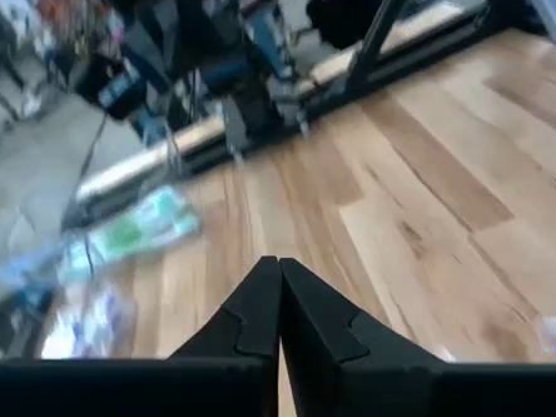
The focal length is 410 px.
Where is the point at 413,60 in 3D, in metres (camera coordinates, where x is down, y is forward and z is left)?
(-0.211, 0.597, -0.192)

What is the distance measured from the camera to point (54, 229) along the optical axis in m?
0.64

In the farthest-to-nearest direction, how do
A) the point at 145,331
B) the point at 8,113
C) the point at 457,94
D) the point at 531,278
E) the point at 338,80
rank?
the point at 8,113, the point at 338,80, the point at 457,94, the point at 145,331, the point at 531,278

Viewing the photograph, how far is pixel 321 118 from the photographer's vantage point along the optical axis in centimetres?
61.8

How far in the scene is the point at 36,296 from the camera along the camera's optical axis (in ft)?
1.70

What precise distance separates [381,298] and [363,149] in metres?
0.23

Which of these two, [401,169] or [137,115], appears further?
[401,169]

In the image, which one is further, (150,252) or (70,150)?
(70,150)

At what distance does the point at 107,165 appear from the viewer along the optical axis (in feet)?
10.24

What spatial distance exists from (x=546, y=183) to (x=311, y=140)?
0.29 metres

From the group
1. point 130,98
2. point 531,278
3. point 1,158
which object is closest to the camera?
point 531,278

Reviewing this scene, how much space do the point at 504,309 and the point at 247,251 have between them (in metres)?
0.26

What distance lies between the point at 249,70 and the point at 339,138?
0.15 meters

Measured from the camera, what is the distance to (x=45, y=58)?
5.12 m

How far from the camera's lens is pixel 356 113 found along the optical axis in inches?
23.24

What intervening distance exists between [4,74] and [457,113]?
19.316ft

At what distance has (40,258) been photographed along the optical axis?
1.476 ft

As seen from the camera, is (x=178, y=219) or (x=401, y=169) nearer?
(x=401, y=169)

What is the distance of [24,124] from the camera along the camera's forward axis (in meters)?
5.08

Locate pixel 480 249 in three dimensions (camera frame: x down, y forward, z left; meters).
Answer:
(0.035, 0.353, -0.169)

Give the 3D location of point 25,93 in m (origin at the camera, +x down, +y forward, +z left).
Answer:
(-1.510, 5.021, 3.303)

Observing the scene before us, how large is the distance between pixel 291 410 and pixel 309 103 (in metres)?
0.44

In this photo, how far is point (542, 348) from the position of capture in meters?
0.28
